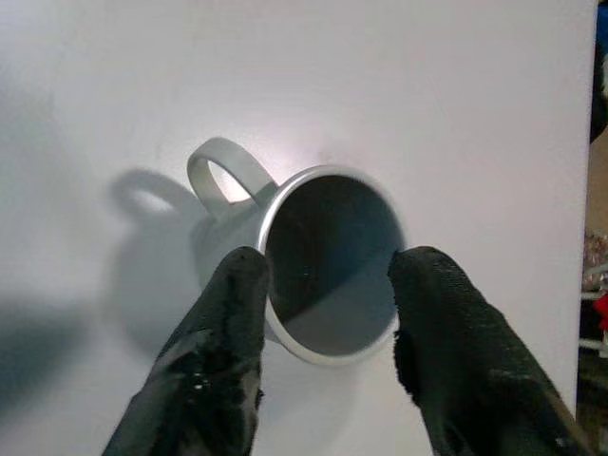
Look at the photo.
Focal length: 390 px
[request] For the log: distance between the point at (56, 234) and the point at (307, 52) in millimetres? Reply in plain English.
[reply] The direct distance between the point at (56, 234) and the point at (307, 52) works out to 186 mm.
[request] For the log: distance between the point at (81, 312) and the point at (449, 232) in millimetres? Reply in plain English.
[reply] The direct distance between the point at (81, 312) and the point at (449, 232) works out to 275 mm.
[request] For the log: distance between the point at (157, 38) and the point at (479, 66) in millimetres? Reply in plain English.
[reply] The direct distance between the point at (157, 38) and the point at (479, 66) works out to 300 mm.
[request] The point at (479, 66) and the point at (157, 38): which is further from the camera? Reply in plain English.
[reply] Comparing the point at (479, 66) with the point at (157, 38), the object at greater depth is the point at (479, 66).
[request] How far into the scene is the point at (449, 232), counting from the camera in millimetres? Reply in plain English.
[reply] From the lens, the point at (449, 232) is about 328 mm away.
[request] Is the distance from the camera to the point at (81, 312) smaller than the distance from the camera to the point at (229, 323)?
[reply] No.
